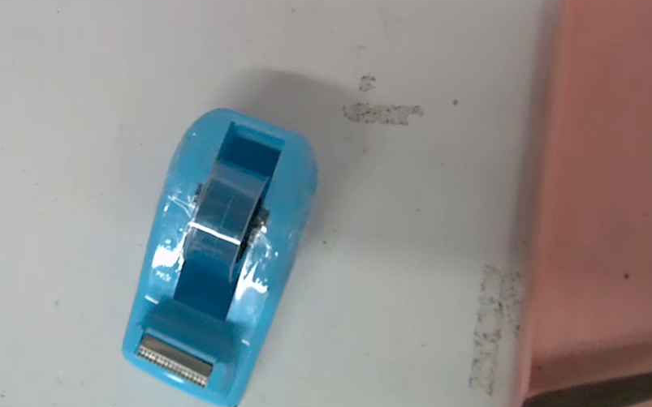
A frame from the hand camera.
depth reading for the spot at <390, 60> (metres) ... 0.259
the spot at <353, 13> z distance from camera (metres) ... 0.263
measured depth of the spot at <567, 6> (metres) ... 0.265
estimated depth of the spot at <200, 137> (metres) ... 0.195
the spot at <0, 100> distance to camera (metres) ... 0.232
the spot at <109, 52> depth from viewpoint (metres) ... 0.244
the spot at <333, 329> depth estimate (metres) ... 0.228
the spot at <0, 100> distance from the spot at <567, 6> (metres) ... 0.259
